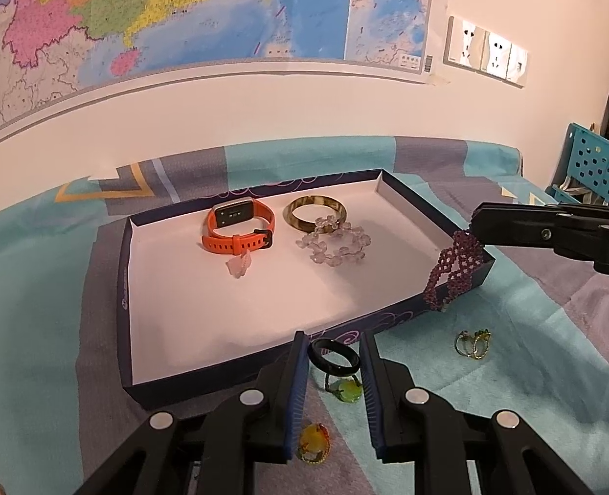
How much distance separates the camera from point (491, 122)? Give it in centimeters.
=> 48.3 cm
Farther one, the tray near (134, 291) or the yellow-orange pendant near (312, 443)?
=> The tray
depth of point (140, 243) relative to the green pendant near (348, 392), how much more
Give it in centimeters.
=> 10.1 cm
